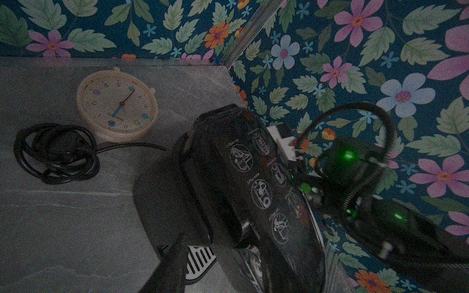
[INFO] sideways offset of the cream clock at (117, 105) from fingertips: left by 0.199m
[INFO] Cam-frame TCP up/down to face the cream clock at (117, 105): up
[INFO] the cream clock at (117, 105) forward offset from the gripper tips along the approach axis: 0.235m
